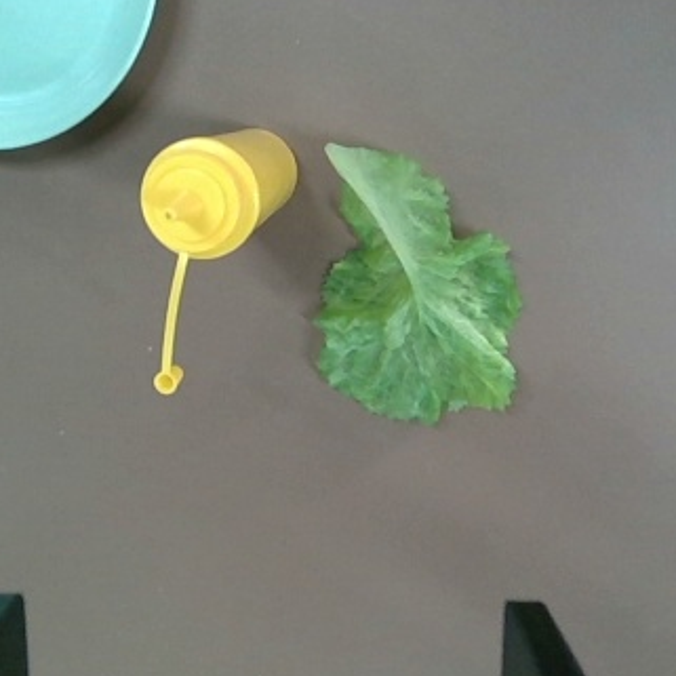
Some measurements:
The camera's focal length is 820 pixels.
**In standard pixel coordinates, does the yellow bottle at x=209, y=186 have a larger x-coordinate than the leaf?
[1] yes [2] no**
2

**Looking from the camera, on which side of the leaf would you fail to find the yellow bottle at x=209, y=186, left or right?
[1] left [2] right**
2

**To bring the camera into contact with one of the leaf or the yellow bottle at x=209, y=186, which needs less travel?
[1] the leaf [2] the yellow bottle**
2

